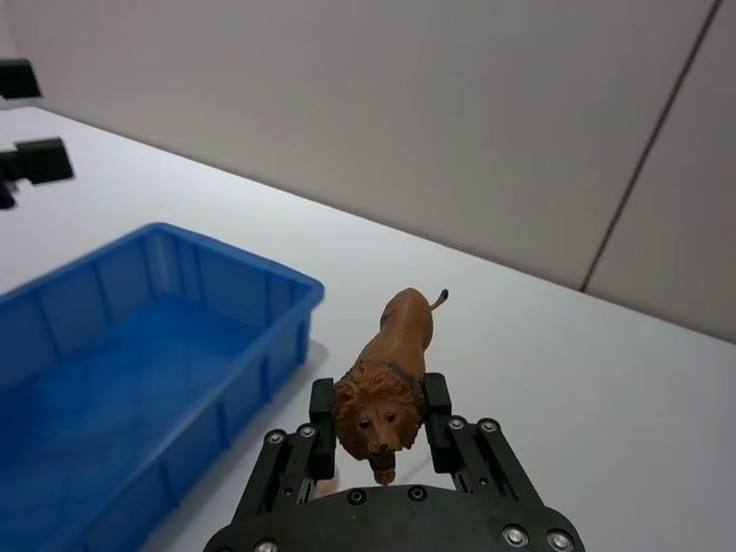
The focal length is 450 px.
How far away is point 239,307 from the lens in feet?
1.32

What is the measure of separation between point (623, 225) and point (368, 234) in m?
0.29

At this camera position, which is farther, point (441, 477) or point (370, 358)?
point (441, 477)

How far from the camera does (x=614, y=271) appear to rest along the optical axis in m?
0.51

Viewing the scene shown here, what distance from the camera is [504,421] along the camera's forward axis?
1.176ft

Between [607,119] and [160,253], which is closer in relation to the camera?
[160,253]

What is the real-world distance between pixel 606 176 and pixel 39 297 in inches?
20.31

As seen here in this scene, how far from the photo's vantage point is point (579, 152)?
0.47 meters

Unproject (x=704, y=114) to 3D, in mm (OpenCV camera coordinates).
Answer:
(304, -146, 403)

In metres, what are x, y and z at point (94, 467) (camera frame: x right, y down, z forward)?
(-0.173, 0.122, 0.286)

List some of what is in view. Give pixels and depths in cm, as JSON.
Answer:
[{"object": "blue box", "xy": [277, 289], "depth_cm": 37.3}, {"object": "reddish-brown maned doll", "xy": [390, 373], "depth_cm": 16.2}]

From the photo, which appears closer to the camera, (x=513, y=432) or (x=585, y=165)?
(x=513, y=432)

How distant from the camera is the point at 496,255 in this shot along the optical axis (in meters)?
0.57

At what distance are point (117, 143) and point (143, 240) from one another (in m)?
0.44

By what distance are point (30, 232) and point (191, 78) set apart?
30.8 centimetres

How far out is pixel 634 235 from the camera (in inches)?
18.80

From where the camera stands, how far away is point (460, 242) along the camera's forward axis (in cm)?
58.1

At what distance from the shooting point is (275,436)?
0.14 m
